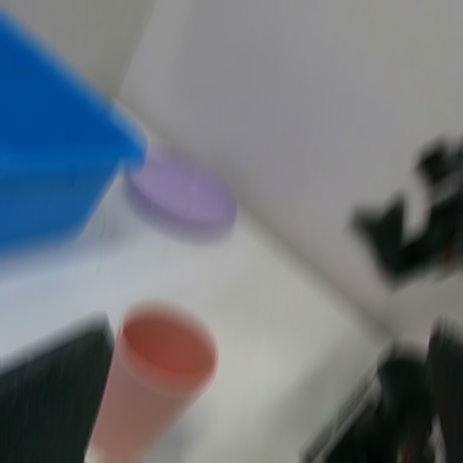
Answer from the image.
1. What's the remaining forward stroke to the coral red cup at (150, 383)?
0.116 m
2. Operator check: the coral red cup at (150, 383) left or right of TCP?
left
